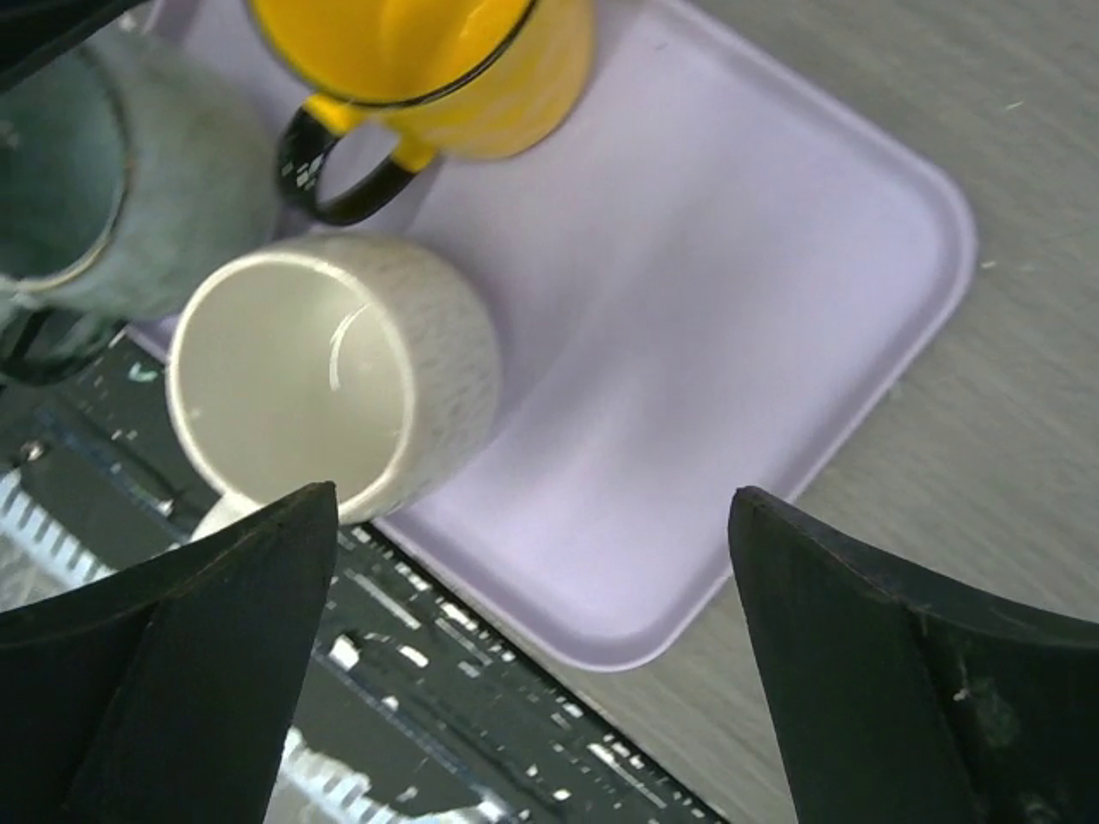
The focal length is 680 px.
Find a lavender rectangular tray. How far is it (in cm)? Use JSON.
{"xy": [715, 266], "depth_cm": 24.5}
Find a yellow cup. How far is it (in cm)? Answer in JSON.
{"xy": [471, 78], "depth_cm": 16.8}
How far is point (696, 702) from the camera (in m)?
0.276
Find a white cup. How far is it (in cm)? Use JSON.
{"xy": [333, 356], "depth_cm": 24.3}
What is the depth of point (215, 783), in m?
0.095
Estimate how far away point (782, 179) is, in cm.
23.5
